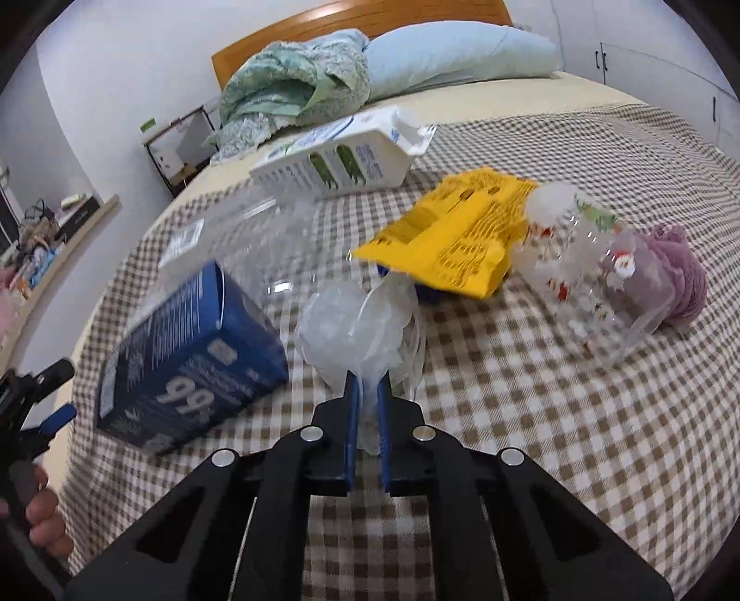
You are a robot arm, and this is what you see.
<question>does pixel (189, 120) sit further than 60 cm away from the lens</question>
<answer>yes</answer>
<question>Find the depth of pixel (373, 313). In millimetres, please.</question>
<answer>Somewhere near 132 mm.</answer>
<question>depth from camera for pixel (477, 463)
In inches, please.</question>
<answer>It's about 2.7 in away.</answer>
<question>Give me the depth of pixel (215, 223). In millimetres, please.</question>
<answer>That's 186 mm.</answer>
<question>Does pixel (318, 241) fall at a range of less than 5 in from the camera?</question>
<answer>no</answer>
